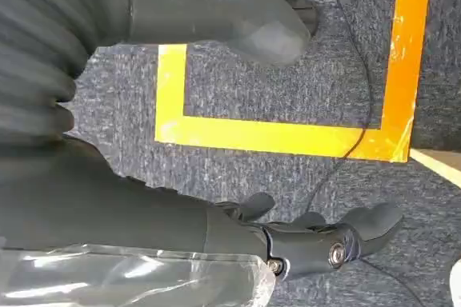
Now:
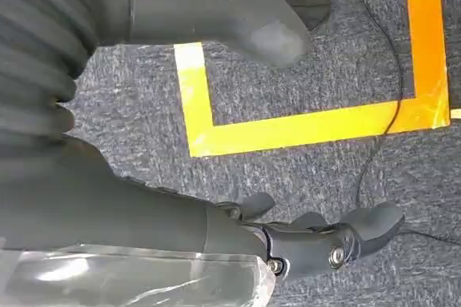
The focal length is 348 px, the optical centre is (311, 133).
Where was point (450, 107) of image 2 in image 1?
[411, 145]
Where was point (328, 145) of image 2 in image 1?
[289, 157]
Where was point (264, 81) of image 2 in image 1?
[240, 83]
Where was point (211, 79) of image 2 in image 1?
[190, 70]
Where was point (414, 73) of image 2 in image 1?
[384, 106]
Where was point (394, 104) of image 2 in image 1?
[359, 131]
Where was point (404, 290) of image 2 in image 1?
out of view
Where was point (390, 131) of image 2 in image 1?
[349, 156]
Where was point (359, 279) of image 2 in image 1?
[293, 290]
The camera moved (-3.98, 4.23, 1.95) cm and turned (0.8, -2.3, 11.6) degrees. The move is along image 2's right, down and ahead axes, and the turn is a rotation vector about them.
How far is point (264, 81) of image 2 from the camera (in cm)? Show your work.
In image 1: (240, 83)
Lens distortion: small
With the camera's turn undone = (240, 83) rotated by (-0.8, 2.3, -11.6) degrees = (246, 102)
Shift in y = 102 − 81 = 21 px
Pixels from centre = 102 − 133 = -31 px
Depth = (focal length × move down − pixels from centre × move ahead) ÷ shift = (348 × 4.23 − (-31) × 1.95) ÷ 21 = (1472.04 − (-60.45)) ÷ 21 = 1532.49 ÷ 21 = 73.0 cm
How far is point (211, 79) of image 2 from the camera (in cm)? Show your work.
In image 1: (190, 70)
Lens distortion: small
With the camera's turn undone = (190, 70) rotated by (-0.8, 2.3, -11.6) degrees = (196, 100)
Shift in y = 100 − 79 = 21 px
Pixels from centre = 100 − 133 = -33 px
Depth = (focal length × move down − pixels from centre × move ahead) ÷ shift = (348 × 4.23 − (-33) × 1.95) ÷ 21 = (1472.04 − (-64.35)) ÷ 21 = 1536.39 ÷ 21 = 73.2 cm
